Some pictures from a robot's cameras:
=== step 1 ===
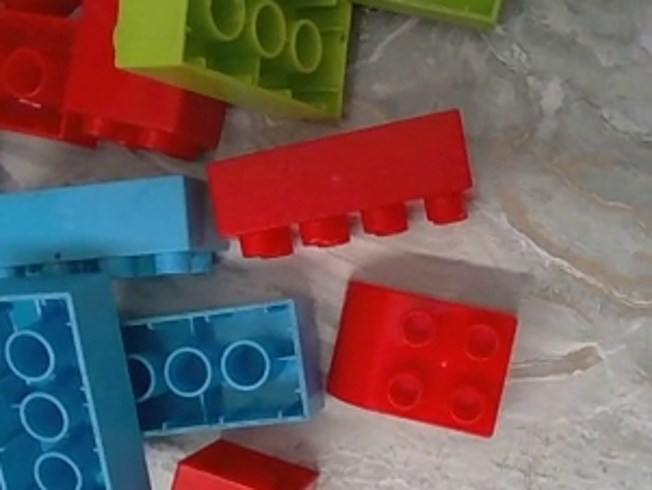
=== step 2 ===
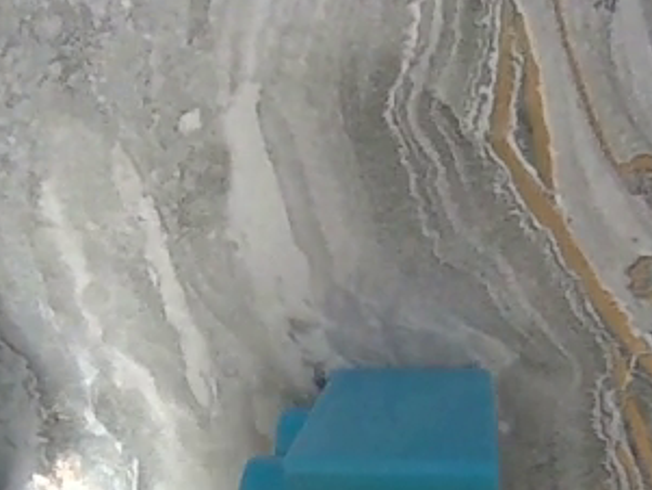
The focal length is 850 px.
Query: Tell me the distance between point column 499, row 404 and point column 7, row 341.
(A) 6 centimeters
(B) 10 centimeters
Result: (A) 6 centimeters
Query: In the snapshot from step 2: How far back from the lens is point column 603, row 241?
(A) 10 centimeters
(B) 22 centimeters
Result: (A) 10 centimeters
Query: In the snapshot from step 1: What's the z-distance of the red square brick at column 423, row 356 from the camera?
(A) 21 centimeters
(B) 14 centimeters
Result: (A) 21 centimeters
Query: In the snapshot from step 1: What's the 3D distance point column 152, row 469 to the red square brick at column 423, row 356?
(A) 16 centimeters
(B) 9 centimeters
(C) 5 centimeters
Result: (B) 9 centimeters
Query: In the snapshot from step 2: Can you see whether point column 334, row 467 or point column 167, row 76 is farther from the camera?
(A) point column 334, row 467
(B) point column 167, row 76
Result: (B) point column 167, row 76
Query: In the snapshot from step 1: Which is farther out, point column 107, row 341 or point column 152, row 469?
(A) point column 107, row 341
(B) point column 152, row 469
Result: (B) point column 152, row 469
